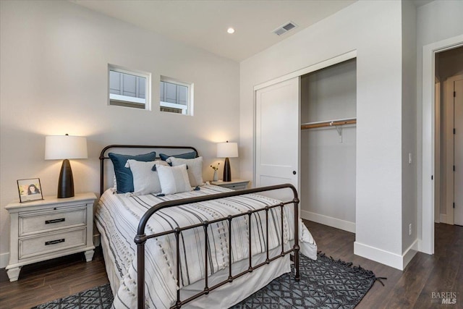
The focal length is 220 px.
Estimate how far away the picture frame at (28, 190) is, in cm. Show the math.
Edges: (18, 191), (41, 188)
Actual span ~ 24.0 cm
Span in pixels = sqrt((41 - 18)**2 + (191 - 188)**2) = 23 px
Depth = focal length * actual span / span in pixels = 220 * 24.0 / 23 = 229.6 cm
